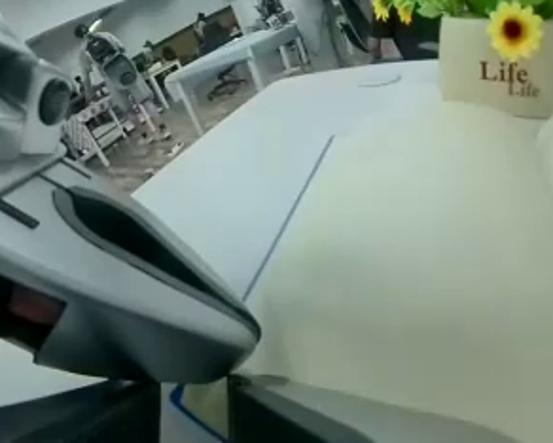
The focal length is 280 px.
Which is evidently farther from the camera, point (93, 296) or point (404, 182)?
point (404, 182)

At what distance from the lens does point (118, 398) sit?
5.4cm

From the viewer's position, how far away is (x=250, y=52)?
58.14 inches

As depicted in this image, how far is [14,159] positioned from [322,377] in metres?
0.145

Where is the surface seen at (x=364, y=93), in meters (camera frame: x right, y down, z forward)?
(0.106, -0.146, 0.324)

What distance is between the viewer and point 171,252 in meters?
0.114

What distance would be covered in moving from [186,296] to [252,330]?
0.032 m

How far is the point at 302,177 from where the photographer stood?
0.223 meters

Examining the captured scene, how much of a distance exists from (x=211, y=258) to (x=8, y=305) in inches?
4.84

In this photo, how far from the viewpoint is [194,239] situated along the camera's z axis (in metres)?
0.196

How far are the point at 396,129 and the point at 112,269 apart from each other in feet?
0.793

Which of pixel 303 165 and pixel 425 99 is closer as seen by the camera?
pixel 303 165

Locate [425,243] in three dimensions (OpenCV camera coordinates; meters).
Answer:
(0.075, 0.010, 0.143)

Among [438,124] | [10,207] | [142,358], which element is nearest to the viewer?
[10,207]

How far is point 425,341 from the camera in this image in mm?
106

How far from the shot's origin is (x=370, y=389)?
0.097m

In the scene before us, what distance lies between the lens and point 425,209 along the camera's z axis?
0.527 feet

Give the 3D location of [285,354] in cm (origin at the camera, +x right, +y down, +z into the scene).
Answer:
(0.5, 5.6, 11.4)

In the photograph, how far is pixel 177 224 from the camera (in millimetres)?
220

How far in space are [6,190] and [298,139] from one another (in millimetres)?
248

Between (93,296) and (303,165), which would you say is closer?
(93,296)

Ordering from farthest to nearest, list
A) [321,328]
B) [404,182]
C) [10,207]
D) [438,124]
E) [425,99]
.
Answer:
[425,99] → [438,124] → [404,182] → [321,328] → [10,207]

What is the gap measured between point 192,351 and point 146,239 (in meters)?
0.053
